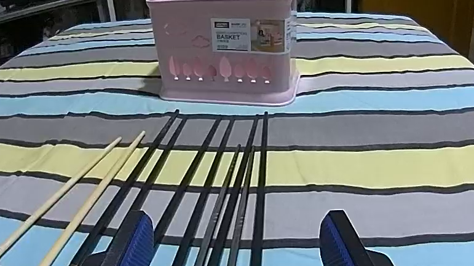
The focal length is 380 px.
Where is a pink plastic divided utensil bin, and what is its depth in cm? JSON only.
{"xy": [221, 16], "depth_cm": 34.6}
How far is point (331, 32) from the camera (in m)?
0.56
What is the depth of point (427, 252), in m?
0.20
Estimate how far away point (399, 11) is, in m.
1.73
